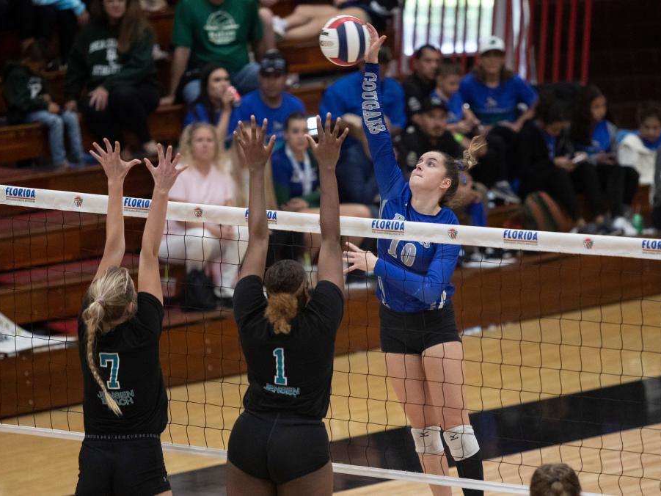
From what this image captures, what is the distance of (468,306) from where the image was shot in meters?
20.3

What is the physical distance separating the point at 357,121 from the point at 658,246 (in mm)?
9459

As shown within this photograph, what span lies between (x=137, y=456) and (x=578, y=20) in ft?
66.1

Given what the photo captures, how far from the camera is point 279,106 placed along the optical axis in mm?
19848

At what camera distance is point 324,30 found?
13.7 meters

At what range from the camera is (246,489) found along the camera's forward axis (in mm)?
8580

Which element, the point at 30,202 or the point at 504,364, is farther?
the point at 504,364

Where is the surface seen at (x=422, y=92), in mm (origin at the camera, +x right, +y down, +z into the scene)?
(970, -1641, 22259)

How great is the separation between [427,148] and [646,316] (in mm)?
2902

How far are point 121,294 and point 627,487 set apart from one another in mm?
4908

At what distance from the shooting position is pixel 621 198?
22.4 metres

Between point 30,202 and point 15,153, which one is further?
point 15,153

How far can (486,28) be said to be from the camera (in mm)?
29998

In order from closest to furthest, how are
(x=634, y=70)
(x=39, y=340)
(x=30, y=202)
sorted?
(x=30, y=202) < (x=39, y=340) < (x=634, y=70)

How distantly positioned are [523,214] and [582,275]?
2.89ft

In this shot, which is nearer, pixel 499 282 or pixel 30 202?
pixel 30 202

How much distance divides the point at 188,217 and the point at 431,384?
1.69 metres

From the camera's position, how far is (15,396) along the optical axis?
16.4 m

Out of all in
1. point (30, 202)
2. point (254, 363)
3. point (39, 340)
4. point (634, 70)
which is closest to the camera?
point (254, 363)

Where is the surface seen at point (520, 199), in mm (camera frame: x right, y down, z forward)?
(1994, -504, 22091)

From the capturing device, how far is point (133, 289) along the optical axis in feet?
30.2

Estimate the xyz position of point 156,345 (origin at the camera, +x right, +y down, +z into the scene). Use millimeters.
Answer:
(-761, 426, 9208)

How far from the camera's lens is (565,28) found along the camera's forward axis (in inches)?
1121
